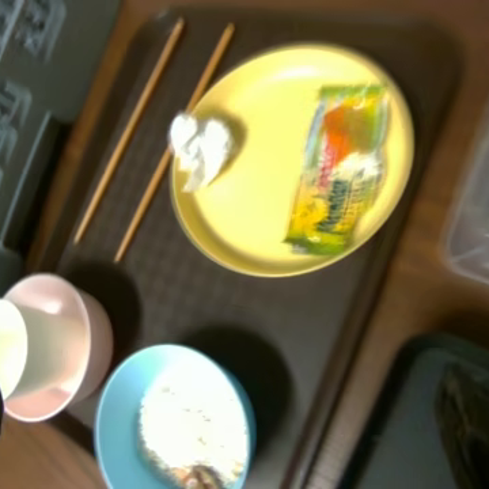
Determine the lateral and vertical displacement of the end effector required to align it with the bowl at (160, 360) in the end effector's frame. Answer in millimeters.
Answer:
Left: 38 mm; down: 151 mm
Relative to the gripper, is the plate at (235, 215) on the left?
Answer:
No
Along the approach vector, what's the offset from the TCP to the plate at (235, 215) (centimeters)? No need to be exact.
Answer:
26 cm
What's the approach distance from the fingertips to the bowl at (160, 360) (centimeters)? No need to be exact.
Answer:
20 cm
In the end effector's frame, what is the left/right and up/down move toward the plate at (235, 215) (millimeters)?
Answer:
Right: 20 mm; down: 58 mm
